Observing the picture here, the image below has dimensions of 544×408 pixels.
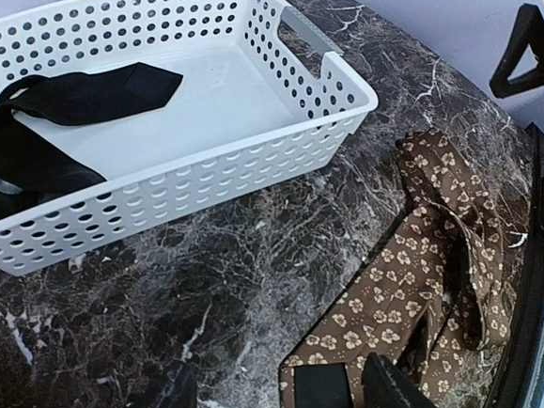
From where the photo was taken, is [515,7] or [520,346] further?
[515,7]

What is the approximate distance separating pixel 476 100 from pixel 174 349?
1.797 ft

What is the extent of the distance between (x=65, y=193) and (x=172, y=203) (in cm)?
7.5

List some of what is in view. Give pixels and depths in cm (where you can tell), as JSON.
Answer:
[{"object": "black tie", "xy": [66, 101]}, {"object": "white basket", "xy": [263, 157], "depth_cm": 19.9}, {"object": "brown tie", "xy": [422, 260]}]

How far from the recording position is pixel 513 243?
0.302 metres

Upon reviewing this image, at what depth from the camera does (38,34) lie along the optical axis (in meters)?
0.206

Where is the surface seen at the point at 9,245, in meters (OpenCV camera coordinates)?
(-0.143, 0.023, 0.135)

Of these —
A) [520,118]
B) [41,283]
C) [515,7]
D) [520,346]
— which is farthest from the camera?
[520,118]

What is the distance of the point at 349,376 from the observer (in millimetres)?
194

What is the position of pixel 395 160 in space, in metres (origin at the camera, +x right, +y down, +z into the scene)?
(0.126, -0.045, 0.312)

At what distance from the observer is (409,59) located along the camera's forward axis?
1.443 ft

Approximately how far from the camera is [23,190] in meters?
0.179

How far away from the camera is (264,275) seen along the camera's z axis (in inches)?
8.70

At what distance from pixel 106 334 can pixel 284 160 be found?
166 mm

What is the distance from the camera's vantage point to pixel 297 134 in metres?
0.197

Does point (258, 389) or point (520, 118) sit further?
point (520, 118)

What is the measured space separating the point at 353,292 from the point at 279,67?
8.46 inches

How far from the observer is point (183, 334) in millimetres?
188
